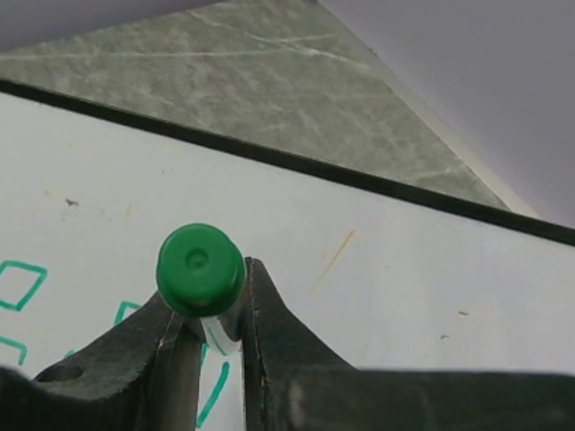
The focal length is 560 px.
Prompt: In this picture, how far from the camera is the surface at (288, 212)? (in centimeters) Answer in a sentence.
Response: From the viewpoint of this photo, the surface at (288, 212) is 19.7 cm away.

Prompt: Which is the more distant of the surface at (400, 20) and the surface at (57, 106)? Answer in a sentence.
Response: For the surface at (400, 20) versus the surface at (57, 106), the deeper object is the surface at (400, 20).

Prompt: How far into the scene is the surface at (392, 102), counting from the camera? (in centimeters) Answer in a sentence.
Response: Relative to the camera, the surface at (392, 102) sits at a depth of 55.6 cm.

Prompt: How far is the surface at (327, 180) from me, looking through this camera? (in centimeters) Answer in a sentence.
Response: The photo places the surface at (327, 180) at a depth of 19.5 cm.

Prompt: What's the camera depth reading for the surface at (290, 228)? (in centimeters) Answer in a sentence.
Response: Measured from the camera, the surface at (290, 228) is 19.8 cm away.

